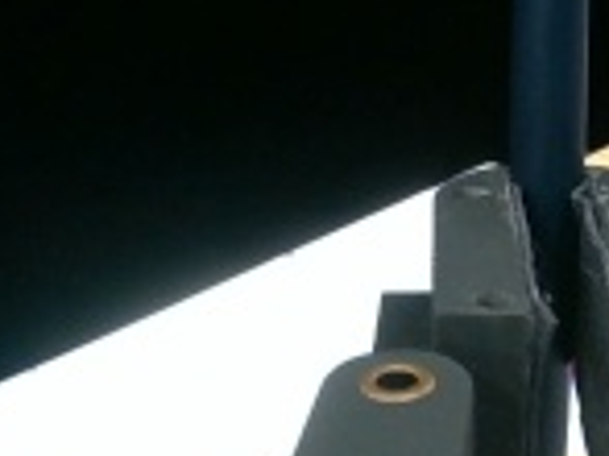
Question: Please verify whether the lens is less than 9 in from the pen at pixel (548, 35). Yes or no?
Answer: yes

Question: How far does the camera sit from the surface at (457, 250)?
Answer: 90 mm

